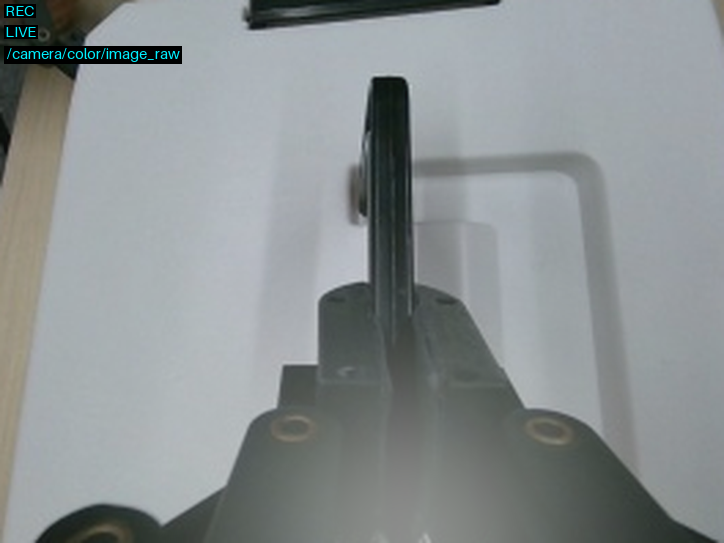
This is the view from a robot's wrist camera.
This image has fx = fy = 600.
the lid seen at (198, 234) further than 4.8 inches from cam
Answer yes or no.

Yes.

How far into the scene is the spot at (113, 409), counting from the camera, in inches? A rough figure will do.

6 inches.

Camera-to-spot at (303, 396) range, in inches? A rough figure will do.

3 inches.

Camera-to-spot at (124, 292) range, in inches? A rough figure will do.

6 inches.

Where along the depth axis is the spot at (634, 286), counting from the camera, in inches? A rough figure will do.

5 inches.

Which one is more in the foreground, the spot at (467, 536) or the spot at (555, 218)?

The spot at (467, 536).

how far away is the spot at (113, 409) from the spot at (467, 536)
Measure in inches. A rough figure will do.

4 inches.

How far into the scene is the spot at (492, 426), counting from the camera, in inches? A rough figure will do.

3 inches.

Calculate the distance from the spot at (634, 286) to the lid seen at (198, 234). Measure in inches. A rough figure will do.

4 inches.

